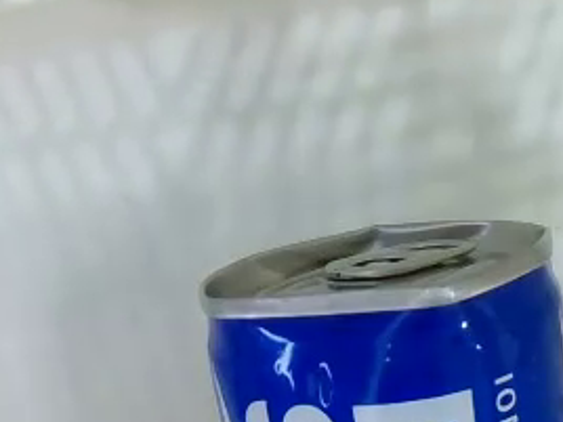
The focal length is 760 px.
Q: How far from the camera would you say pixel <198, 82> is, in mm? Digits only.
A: 204
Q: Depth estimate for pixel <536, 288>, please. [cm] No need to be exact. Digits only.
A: 9
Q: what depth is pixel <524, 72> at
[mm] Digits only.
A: 201
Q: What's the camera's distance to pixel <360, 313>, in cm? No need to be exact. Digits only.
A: 9
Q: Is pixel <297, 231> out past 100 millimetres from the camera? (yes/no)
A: yes
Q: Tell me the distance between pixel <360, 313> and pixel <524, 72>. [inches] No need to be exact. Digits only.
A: 5
